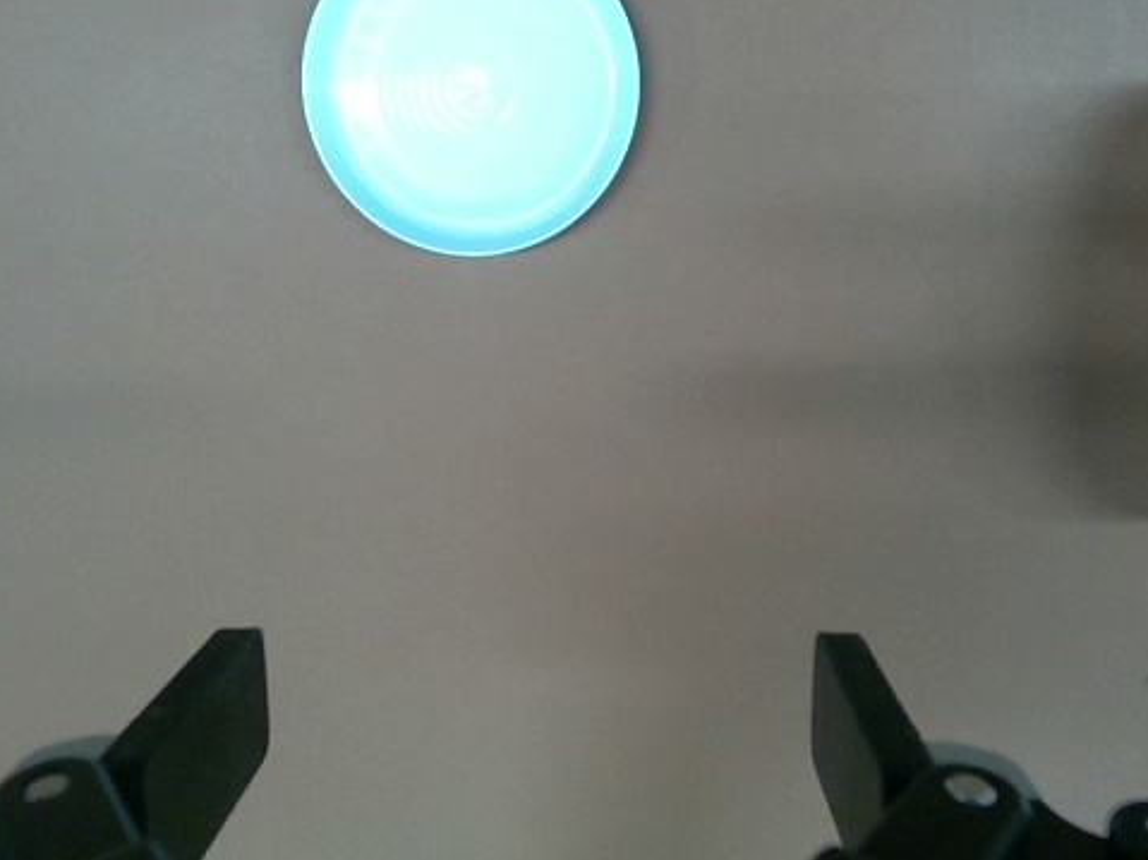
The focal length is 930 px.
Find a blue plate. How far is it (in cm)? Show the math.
Location: (470, 58)
Edge pixels: (303, 81), (638, 81)
Apparent size = 638 − 303 = 335 px
Real size ≈ 18.4 cm
Distance from the camera = focal length × real size ÷ apparent size = 930 × 18.4 ÷ 335 = 51.1 cm
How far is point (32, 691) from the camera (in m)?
0.609
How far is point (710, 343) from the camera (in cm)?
54.7
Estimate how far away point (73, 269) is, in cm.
55.1
